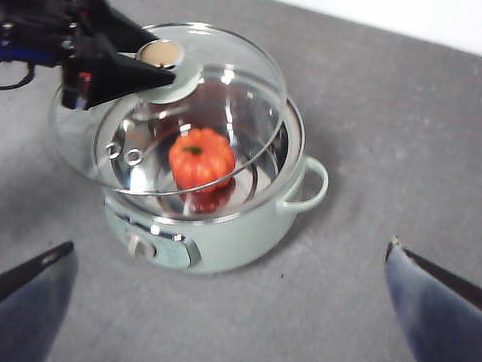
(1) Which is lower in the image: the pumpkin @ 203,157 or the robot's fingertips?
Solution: The robot's fingertips.
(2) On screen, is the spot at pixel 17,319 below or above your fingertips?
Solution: Below.
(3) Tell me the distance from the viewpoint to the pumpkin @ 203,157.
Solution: 0.513 metres.
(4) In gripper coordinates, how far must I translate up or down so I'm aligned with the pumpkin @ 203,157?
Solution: Down 0.102 metres.
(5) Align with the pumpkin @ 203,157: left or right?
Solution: Left.
